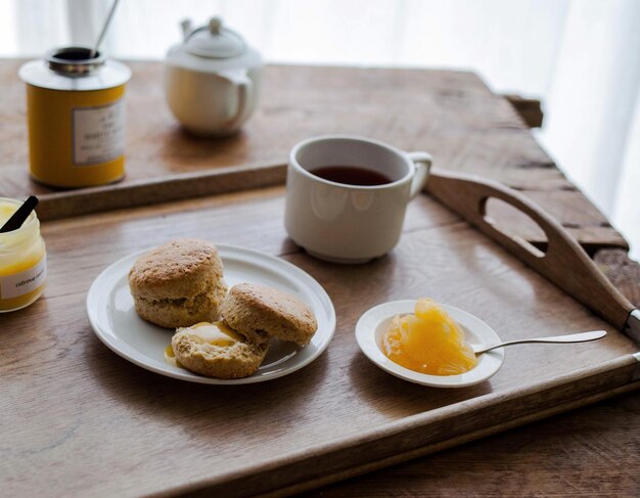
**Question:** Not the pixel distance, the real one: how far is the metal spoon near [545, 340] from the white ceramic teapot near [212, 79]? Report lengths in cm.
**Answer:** 40.8cm

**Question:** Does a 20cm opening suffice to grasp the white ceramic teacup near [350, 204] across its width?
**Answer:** yes

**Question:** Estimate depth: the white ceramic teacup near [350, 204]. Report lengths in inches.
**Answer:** 34.6in

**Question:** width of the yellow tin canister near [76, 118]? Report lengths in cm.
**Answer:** 7.8cm

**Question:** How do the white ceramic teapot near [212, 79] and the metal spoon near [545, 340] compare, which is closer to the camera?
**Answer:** the metal spoon

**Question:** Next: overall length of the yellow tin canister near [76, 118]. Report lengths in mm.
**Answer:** 112mm

